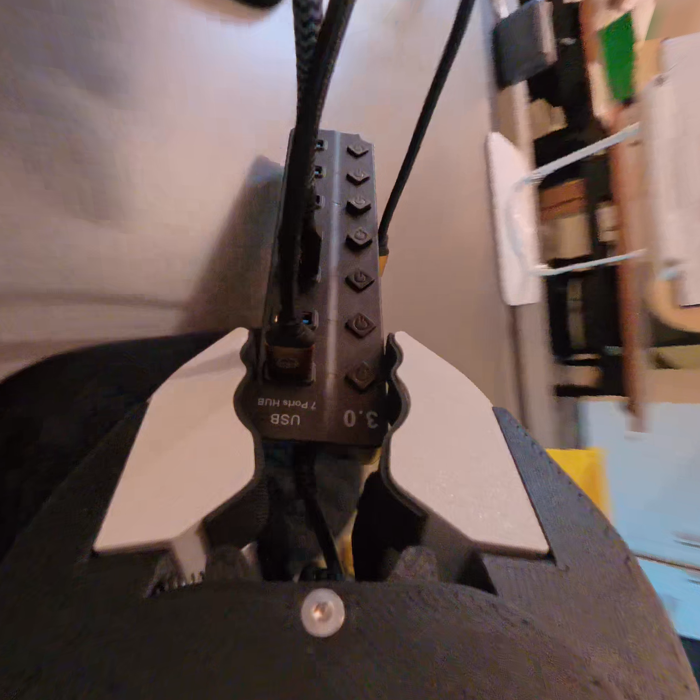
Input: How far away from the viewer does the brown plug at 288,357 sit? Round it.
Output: 11 centimeters, roughly.
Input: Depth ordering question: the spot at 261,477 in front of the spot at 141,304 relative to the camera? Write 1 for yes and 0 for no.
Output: 1
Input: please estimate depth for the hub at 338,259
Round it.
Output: Looks like 15 centimeters.
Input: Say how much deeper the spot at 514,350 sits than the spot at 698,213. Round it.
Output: About 11 centimeters.
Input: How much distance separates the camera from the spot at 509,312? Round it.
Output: Somewhere near 52 centimeters.
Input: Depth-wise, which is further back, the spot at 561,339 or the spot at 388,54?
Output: The spot at 561,339 sits farther back.
